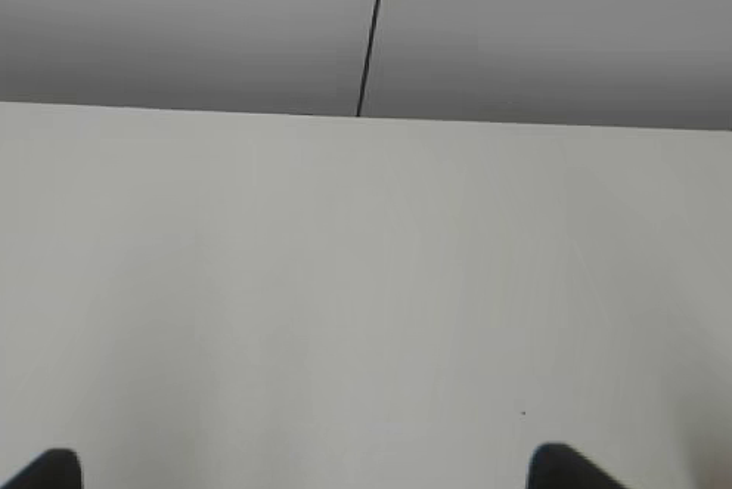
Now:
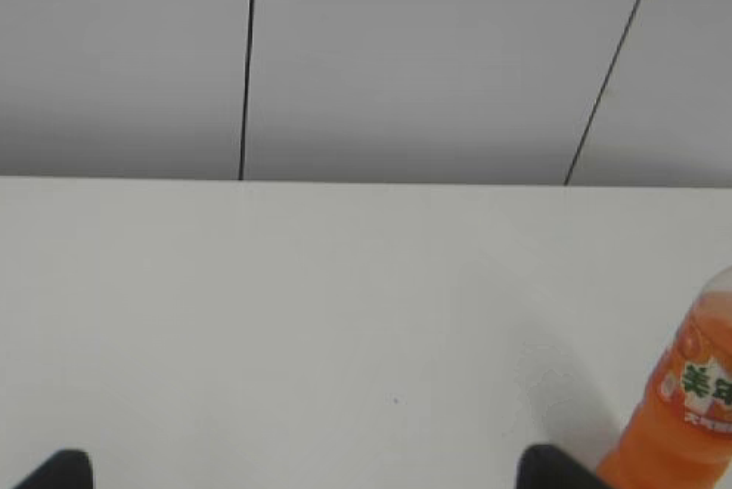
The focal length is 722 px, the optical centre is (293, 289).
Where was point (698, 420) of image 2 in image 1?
out of view
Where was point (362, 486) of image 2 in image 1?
out of view
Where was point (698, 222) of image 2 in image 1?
out of view
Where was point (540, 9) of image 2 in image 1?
out of view
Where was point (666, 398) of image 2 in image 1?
out of view
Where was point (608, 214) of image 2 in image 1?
out of view
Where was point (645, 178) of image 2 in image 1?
out of view
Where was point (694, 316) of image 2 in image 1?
out of view
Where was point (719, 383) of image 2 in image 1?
out of view
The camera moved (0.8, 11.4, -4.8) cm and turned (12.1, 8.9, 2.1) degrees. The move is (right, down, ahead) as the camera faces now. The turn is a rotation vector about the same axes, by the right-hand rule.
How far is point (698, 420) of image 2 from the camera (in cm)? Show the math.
In image 1: out of view, so can't triangulate
Depth ≈ 33.6 cm
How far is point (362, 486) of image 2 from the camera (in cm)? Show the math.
In image 1: out of view, so can't triangulate
Depth ≈ 41.5 cm
